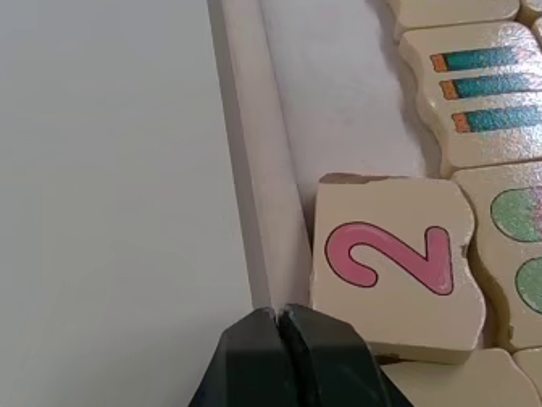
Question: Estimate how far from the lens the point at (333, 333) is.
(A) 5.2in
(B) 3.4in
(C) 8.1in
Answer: (B)

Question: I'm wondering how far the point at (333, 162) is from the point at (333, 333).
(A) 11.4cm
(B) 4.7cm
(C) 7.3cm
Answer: (B)

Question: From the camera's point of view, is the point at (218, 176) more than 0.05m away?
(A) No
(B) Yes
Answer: (B)

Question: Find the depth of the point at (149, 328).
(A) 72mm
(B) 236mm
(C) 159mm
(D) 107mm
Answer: (D)

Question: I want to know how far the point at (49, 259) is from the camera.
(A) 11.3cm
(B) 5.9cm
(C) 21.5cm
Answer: (A)

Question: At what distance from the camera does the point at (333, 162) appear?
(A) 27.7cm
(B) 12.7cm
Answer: (B)

